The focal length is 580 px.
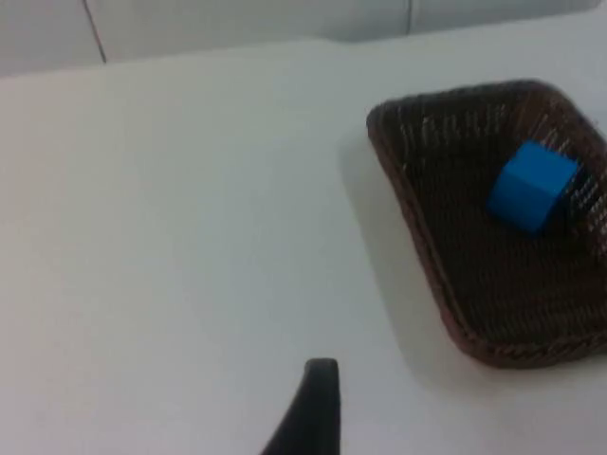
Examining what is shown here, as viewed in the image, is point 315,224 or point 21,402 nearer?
point 21,402

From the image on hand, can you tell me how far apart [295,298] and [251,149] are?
0.199m

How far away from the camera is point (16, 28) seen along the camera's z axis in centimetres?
67.0

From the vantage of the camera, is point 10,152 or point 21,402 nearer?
point 21,402

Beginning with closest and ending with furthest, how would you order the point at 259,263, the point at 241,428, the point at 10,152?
the point at 241,428
the point at 259,263
the point at 10,152

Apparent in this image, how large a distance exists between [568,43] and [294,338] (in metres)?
0.550

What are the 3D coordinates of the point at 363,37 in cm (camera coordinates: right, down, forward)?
(7.6, -27.0, 78.7)

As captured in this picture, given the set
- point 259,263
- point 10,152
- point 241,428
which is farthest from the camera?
point 10,152

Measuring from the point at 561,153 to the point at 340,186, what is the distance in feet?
0.679

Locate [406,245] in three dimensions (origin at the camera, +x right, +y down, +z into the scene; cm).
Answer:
(8.9, 0.7, 52.0)

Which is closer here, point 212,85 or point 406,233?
point 406,233

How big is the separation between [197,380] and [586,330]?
0.980ft

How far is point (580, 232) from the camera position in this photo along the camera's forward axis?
51.4 centimetres

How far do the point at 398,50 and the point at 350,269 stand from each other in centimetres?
36.0

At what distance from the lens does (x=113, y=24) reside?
69.3 cm

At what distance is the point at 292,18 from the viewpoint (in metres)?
0.742

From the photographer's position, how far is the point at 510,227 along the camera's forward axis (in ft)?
1.714

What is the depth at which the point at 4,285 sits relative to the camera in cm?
49.8

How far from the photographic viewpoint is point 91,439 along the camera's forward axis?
1.337 feet

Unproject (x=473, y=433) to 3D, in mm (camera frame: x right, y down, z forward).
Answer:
(115, 135, 406)

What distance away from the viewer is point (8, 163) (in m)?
0.604

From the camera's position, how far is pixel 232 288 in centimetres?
49.2

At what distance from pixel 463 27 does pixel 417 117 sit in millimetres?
324
